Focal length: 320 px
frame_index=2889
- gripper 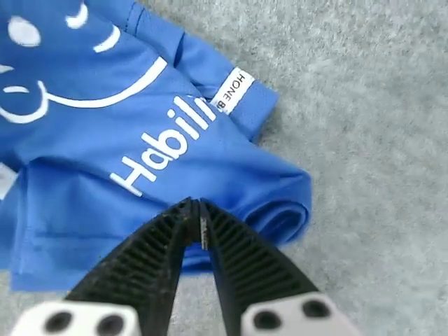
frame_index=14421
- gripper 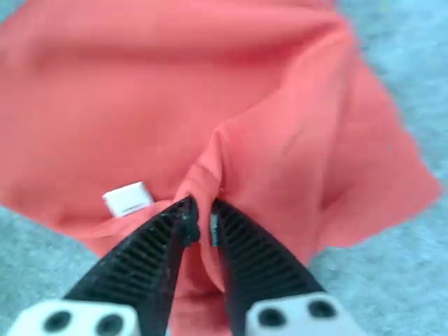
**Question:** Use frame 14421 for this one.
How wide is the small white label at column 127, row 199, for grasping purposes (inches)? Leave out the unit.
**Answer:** 0.5

